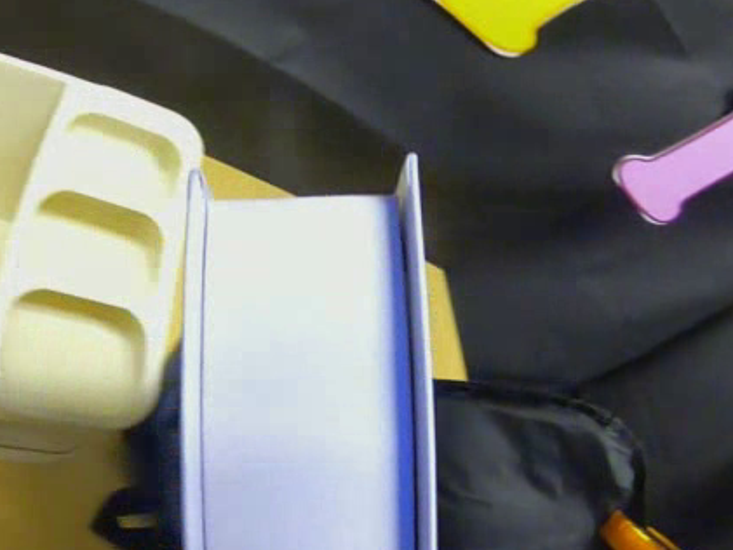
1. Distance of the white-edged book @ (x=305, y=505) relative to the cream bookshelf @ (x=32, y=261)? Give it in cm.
23.9 centimetres.
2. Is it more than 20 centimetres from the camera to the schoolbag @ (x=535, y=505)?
Yes.
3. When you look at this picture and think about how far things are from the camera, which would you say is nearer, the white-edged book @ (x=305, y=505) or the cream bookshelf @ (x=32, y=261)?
The white-edged book.
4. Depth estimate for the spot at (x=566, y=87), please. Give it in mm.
543 millimetres.
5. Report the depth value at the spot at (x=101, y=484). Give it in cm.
34.2 centimetres.
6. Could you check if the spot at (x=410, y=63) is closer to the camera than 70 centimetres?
Yes.
